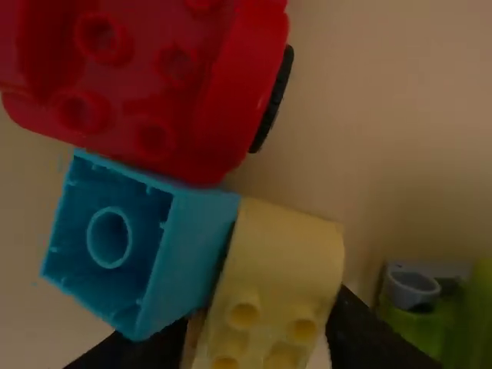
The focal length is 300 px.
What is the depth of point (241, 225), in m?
0.071
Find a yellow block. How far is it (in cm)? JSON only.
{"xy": [284, 245], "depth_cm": 7.1}
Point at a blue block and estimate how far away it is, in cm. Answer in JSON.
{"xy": [196, 239], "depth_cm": 6.0}
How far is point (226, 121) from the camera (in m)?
0.058
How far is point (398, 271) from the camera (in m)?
0.095
